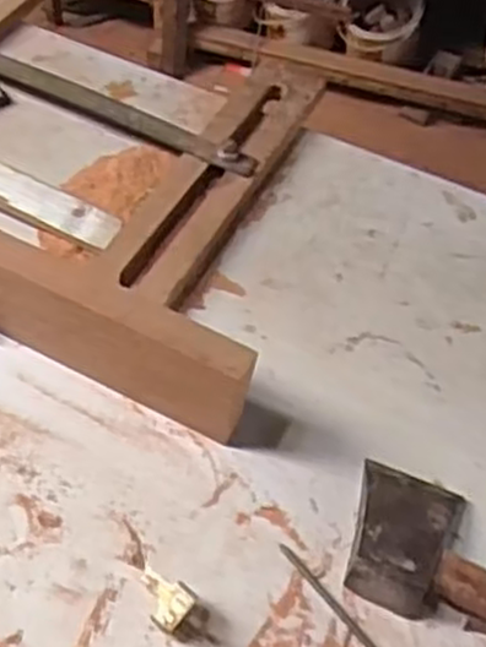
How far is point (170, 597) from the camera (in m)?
0.588
